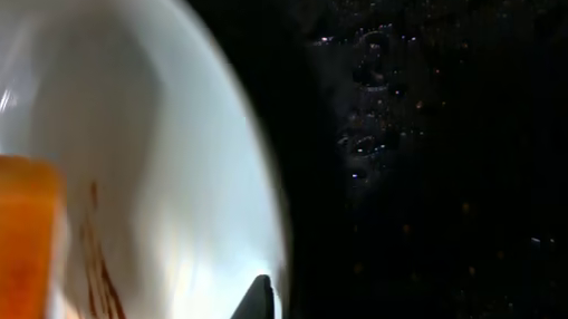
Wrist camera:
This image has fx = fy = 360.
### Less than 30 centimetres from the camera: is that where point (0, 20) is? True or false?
true

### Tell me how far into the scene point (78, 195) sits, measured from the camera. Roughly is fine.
~14 centimetres

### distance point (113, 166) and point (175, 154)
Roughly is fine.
~3 centimetres

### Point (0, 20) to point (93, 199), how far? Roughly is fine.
~9 centimetres

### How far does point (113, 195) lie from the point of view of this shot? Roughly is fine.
~13 centimetres

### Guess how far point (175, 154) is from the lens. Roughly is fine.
~12 centimetres

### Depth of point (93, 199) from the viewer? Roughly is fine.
~13 centimetres

